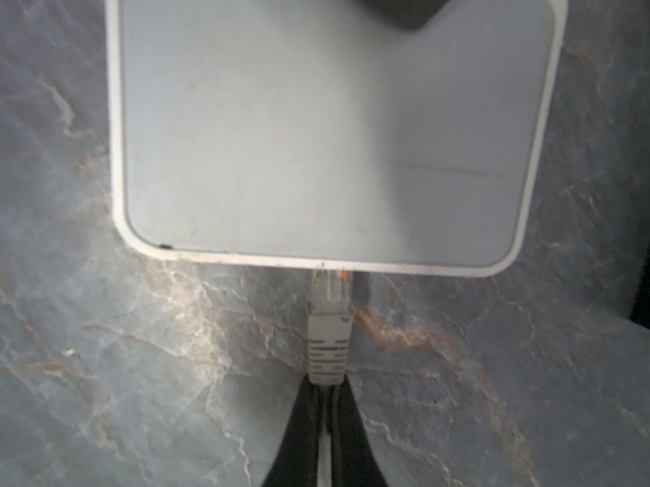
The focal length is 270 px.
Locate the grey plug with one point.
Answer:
(328,324)

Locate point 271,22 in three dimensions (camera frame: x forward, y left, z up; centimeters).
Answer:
(6.7, 1.3, 5.2)

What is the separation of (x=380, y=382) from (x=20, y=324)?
0.391ft

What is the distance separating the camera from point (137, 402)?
0.09 m

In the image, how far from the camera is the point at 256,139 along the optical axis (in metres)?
0.07

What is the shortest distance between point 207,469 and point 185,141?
108 mm

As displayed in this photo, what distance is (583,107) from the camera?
93mm

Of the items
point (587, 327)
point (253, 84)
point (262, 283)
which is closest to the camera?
point (253, 84)

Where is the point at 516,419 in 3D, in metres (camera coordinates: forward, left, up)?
(0.117, -0.079, -0.068)

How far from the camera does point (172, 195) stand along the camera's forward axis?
0.08m

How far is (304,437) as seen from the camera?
0.222ft

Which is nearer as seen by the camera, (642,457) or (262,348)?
(262,348)

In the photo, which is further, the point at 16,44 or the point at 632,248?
the point at 632,248

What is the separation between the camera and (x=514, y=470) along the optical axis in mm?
122

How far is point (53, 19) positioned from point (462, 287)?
144 mm

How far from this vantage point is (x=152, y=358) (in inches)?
3.59

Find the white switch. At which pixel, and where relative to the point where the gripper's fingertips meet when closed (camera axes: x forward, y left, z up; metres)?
[328, 126], offset (-0.021, -0.003, 0.078)

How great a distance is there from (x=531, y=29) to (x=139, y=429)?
0.595ft

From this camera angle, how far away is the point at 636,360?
0.12 metres
